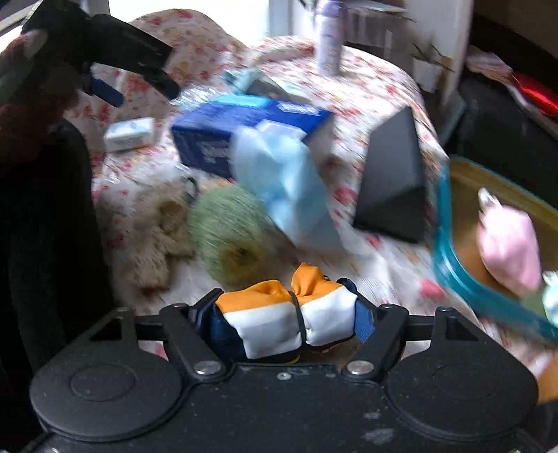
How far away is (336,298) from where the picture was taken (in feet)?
0.391

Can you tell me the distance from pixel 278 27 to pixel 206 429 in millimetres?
1562

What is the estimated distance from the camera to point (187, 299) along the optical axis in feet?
0.570

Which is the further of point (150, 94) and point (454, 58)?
point (454, 58)

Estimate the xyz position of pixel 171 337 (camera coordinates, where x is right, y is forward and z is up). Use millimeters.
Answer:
(-36, 73, -34)

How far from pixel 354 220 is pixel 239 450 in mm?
188

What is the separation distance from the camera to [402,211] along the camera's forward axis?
17.8 cm

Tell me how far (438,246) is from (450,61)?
117.6 centimetres

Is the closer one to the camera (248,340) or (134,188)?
(248,340)

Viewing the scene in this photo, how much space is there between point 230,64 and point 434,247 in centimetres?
53.2

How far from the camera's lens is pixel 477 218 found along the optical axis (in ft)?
0.771

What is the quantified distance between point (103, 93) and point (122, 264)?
0.619 feet

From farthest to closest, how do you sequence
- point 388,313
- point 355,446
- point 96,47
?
point 96,47 → point 388,313 → point 355,446

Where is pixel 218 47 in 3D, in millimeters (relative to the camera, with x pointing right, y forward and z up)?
(-154, 483, 426)

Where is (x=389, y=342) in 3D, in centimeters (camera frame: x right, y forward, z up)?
(3.2, 7.1, -3.5)

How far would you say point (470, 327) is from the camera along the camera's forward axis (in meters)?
0.072

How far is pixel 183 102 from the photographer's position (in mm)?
371

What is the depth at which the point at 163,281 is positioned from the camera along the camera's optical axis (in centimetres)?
17.6

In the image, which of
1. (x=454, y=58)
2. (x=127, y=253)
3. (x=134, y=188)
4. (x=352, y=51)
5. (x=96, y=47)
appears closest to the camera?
(x=96, y=47)

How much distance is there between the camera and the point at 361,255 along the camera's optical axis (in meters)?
0.192

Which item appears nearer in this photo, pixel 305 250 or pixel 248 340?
pixel 248 340

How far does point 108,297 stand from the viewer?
16.3cm

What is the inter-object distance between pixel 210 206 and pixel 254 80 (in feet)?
0.648
